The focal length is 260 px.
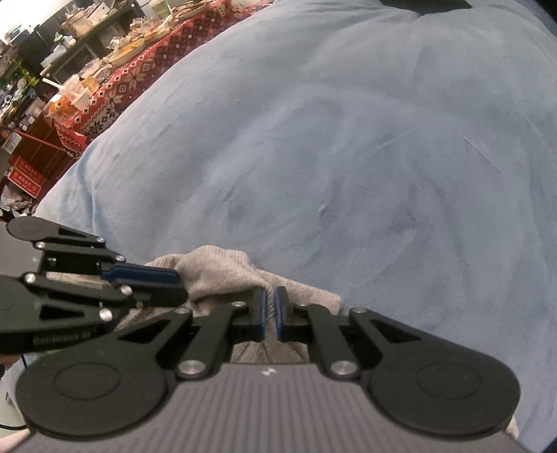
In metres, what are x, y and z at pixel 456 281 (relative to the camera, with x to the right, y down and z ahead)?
(0.110, 0.028, 0.127)

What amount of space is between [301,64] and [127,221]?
291mm

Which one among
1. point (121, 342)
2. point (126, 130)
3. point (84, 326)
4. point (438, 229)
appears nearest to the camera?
point (121, 342)

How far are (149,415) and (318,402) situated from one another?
0.115 feet

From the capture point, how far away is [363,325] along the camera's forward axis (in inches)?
2.98

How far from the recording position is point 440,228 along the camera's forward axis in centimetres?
14.5

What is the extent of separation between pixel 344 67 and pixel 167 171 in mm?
244

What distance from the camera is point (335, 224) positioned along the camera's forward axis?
17.3 cm

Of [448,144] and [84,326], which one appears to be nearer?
[84,326]

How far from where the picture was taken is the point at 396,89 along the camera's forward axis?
0.219 meters

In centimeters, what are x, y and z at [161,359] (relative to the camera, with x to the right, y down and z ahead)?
(-3.1, 3.4, 6.1)

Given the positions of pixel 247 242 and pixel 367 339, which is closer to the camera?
pixel 367 339

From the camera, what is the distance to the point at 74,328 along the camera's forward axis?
0.310ft

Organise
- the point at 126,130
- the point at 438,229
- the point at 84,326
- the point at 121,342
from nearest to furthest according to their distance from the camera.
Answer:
the point at 121,342, the point at 84,326, the point at 438,229, the point at 126,130

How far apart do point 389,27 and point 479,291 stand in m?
0.437

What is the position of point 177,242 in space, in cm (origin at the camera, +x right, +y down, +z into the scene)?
(-8.1, 0.6, 20.3)

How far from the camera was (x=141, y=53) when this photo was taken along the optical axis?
2.697 ft

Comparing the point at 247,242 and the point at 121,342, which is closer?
the point at 121,342

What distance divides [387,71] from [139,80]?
1021 millimetres

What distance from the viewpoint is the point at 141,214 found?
23.7 centimetres

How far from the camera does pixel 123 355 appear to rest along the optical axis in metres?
0.054

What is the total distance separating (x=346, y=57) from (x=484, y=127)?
20.1 centimetres

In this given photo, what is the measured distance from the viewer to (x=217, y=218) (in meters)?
0.205
